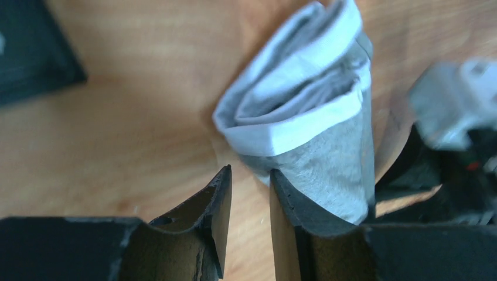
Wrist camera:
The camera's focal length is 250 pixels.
Query: How far past the fingertips, in the pointing direction, is the fabric @ [292, 115]? Reply in plain English.
Result: Something like 0.020 meters.
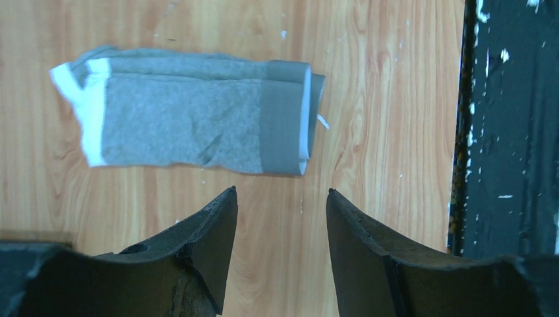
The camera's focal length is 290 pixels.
Query: How far past the fingertips, in the pointing direction, is the fabric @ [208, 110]? Reply in plain English.
Result: Something like 0.089 meters.
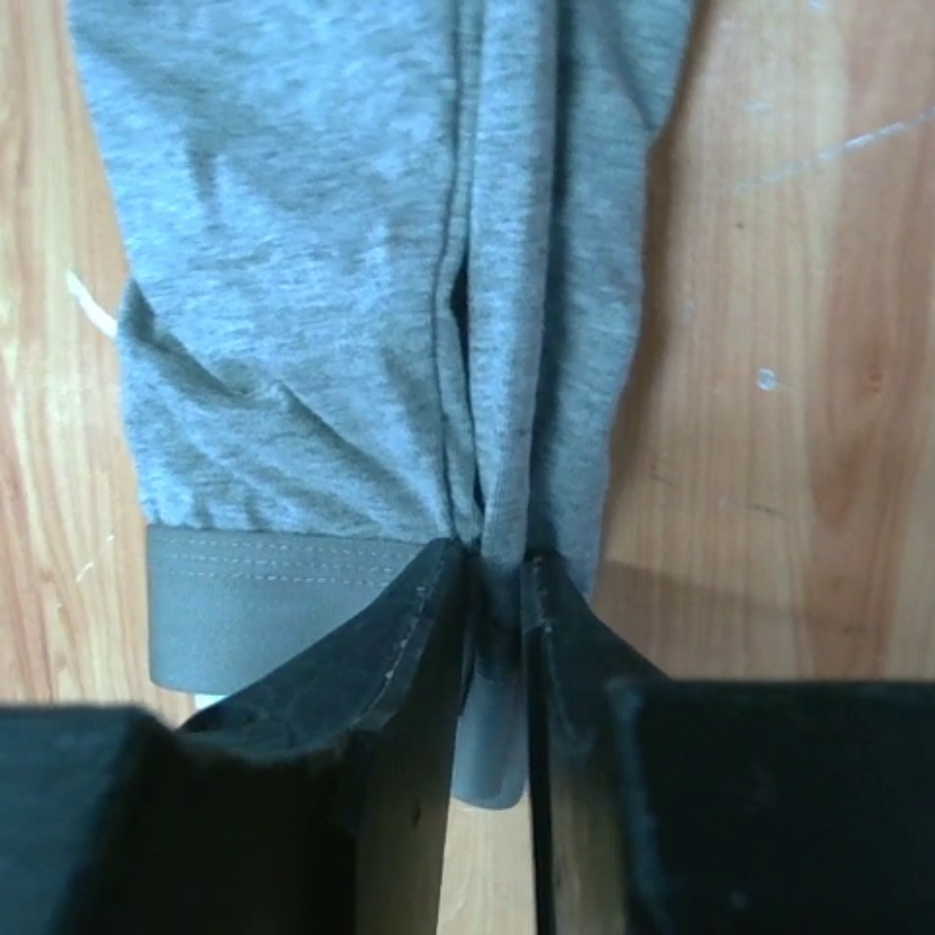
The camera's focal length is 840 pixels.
Query: How far past the fingertips, in the pointing direction, is the fabric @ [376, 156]? Reply in plain English.
Result: Something like 0.033 meters.
